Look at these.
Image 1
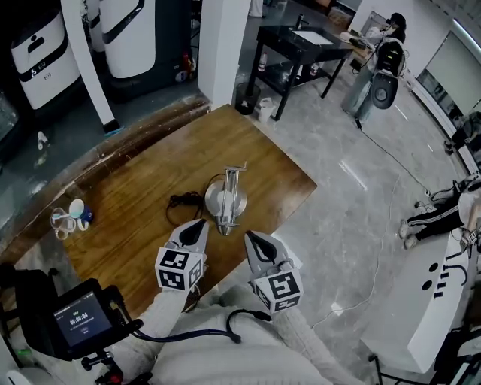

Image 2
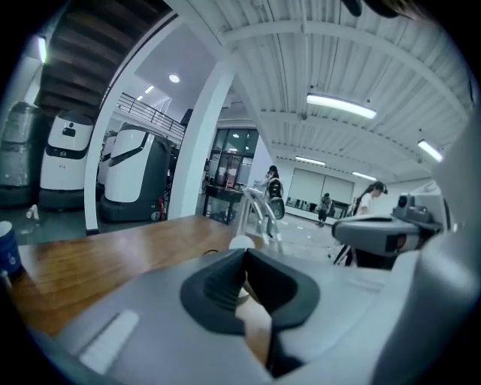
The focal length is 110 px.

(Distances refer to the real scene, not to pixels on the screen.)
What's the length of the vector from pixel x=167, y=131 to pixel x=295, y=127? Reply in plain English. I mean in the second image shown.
In the real scene, pixel x=167, y=131 and pixel x=295, y=127 are separated by 18.0 feet, point to point.

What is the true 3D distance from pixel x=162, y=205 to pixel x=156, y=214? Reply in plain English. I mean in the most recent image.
Pixel x=162, y=205 and pixel x=156, y=214 sit about 0.5 feet from each other.

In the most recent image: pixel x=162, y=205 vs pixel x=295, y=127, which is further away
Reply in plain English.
As for pixel x=162, y=205 and pixel x=295, y=127, the farther away is pixel x=295, y=127.

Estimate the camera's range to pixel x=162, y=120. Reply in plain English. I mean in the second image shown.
The camera is separated from pixel x=162, y=120 by 13.4 feet.

